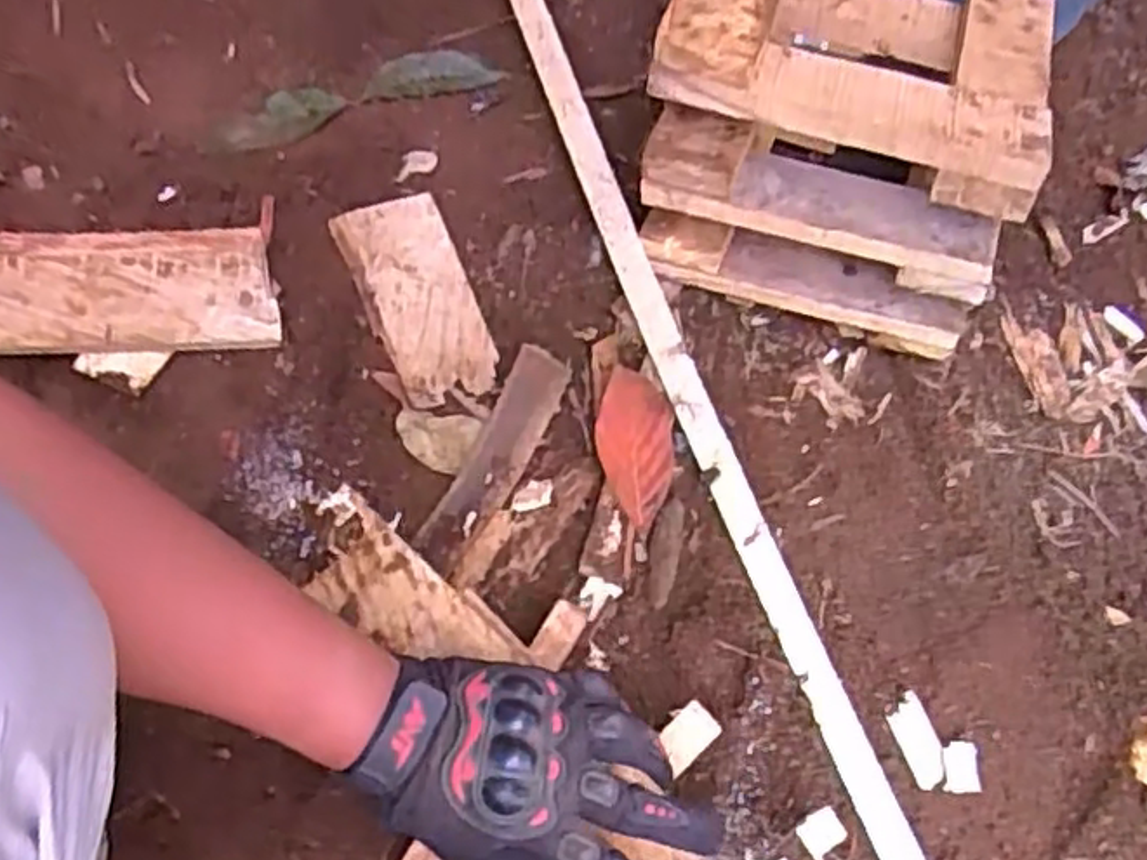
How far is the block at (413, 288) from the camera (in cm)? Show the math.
Endpoints: (378, 203), (466, 403)
Real span ≈ 15.6 cm
Span in pixels = sqrt((466 - 378)^2 + (403 - 203)^2) = 219 px
Focal length ≈ 1030 px
Depth = focal length * real span / span in pixels = 1030 * 15.6 / 219 = 73.4 cm
